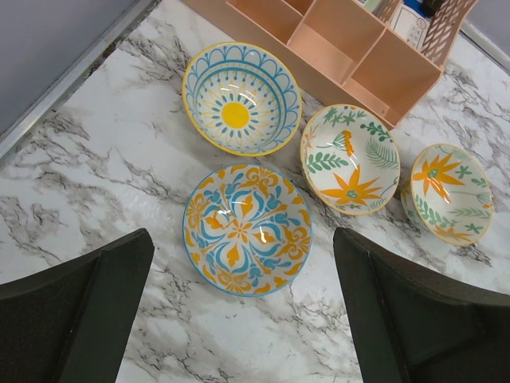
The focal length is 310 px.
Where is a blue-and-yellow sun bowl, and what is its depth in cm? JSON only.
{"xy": [241, 96], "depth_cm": 35.3}
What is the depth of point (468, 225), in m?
0.377
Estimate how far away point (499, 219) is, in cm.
44.9
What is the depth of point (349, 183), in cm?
37.4
